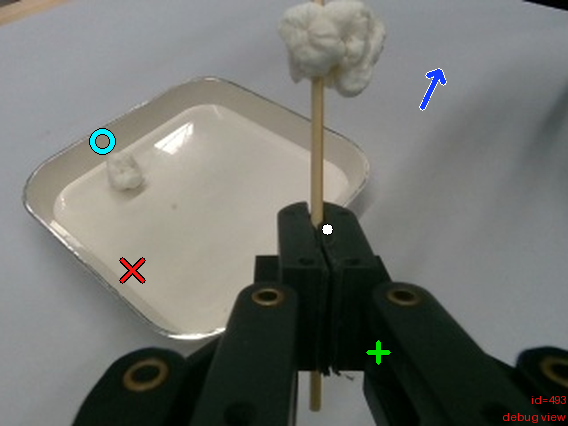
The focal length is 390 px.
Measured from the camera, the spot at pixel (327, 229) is 95 mm away.
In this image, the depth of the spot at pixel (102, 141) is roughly 233 mm.
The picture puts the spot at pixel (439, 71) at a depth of 317 mm.
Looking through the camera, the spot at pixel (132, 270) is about 191 mm away.
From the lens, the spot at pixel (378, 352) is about 71 mm away.
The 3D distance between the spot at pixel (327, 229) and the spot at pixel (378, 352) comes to 33 mm.
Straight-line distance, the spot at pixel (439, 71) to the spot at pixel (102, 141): 263 mm.
